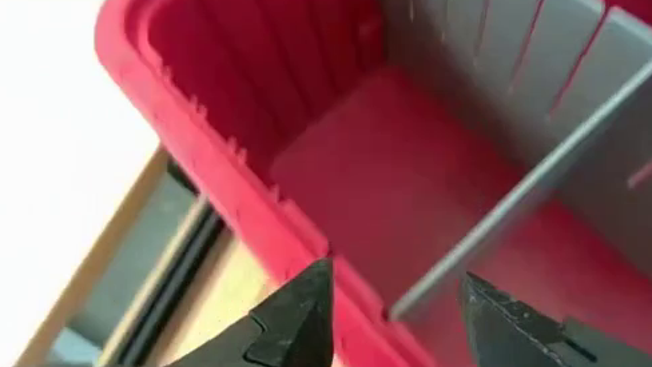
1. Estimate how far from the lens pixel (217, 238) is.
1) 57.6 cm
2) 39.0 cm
2
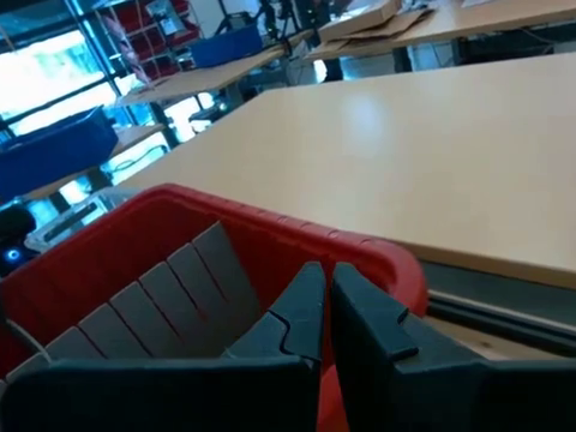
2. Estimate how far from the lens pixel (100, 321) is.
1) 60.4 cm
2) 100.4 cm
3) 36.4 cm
3
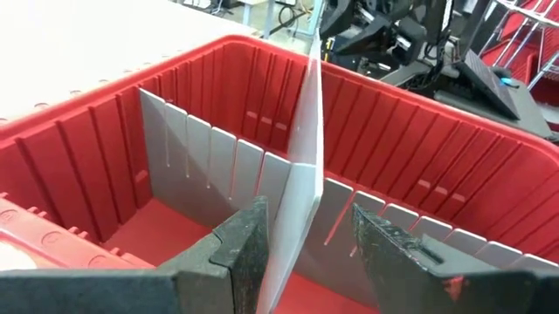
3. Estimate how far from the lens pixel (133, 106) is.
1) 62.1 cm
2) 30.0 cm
2
